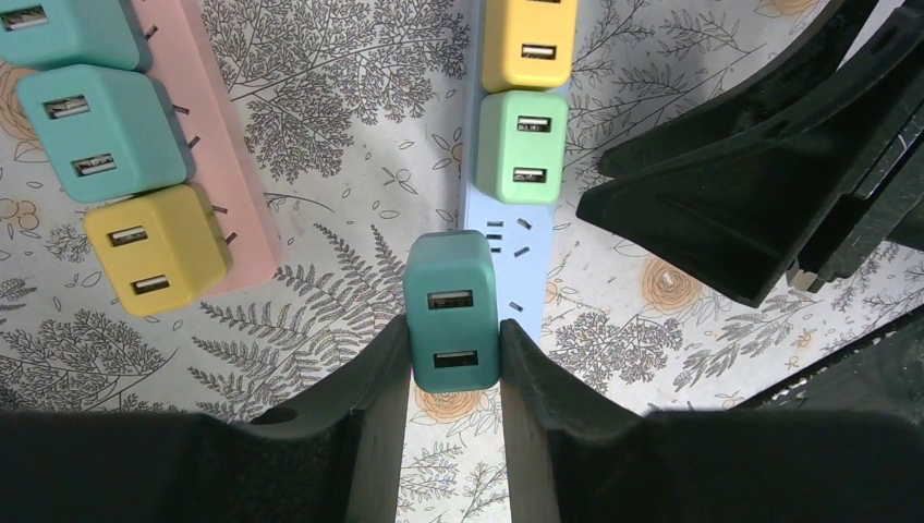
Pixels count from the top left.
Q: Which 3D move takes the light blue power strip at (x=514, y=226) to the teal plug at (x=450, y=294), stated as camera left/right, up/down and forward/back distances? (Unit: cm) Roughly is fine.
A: left by 3, then down by 3, then back by 9
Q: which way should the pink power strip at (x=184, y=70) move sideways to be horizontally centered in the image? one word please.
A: right
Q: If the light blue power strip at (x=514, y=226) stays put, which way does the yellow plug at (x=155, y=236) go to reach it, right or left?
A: right
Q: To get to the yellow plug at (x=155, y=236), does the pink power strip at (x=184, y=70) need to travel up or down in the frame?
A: down
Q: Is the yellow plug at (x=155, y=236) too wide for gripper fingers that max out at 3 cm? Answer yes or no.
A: Yes.
